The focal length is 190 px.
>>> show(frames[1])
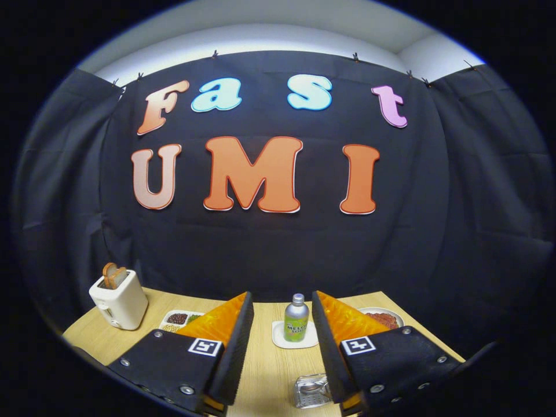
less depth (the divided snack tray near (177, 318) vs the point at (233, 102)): the divided snack tray near (177, 318)
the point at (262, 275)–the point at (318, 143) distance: 615 millimetres
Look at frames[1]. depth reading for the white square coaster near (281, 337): 414 millimetres
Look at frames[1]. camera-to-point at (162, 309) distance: 490 millimetres
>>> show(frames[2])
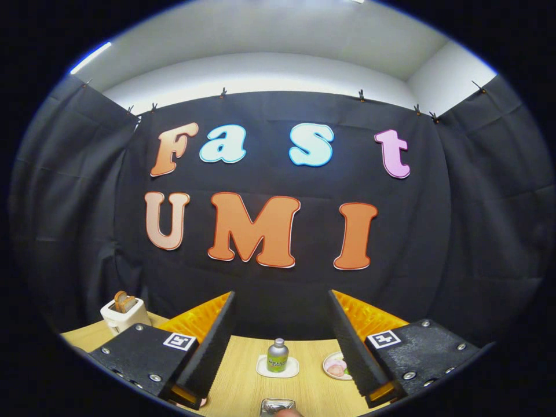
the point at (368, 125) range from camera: 745 millimetres
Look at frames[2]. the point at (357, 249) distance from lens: 665 millimetres
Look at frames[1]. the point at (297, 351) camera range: 356 millimetres
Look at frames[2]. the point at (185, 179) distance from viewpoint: 790 millimetres
